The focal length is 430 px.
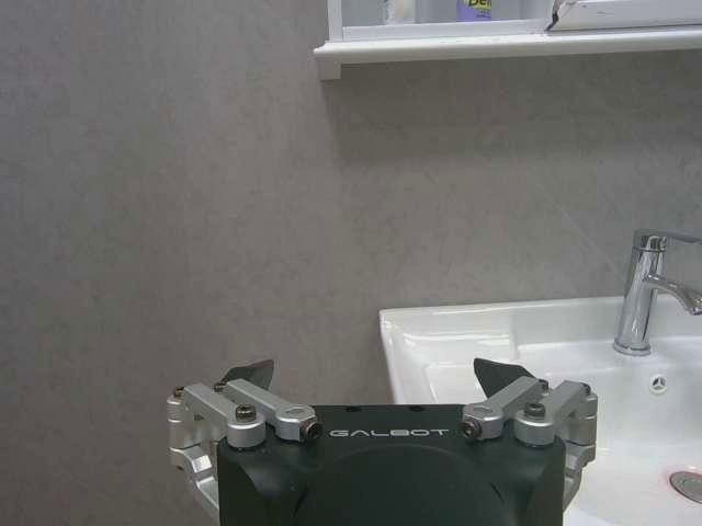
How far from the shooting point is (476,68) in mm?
646

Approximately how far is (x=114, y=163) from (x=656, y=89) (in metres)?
0.85

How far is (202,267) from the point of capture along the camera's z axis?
70.6 centimetres

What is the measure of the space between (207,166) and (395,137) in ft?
0.97

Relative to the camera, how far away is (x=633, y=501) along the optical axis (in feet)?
1.80

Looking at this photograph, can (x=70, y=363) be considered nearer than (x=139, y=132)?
No

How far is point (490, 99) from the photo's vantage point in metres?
0.66

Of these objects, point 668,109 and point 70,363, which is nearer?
point 668,109

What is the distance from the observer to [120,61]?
2.092 ft

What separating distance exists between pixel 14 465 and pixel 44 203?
48.8 cm

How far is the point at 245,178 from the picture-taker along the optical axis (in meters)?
0.68

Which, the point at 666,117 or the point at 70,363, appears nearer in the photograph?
the point at 666,117

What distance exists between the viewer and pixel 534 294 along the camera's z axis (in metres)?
0.73

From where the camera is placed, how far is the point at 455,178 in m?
0.68

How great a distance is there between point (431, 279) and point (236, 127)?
1.291 feet

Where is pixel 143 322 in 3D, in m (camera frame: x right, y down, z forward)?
(-0.356, 0.092, 0.724)

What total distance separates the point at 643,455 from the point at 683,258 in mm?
335

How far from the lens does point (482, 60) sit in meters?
0.64

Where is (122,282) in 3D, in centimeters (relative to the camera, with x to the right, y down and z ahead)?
(-38.3, 2.3, 70.8)

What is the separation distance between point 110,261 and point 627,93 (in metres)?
0.86

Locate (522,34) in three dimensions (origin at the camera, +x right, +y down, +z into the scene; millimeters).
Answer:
(213, -295, 539)
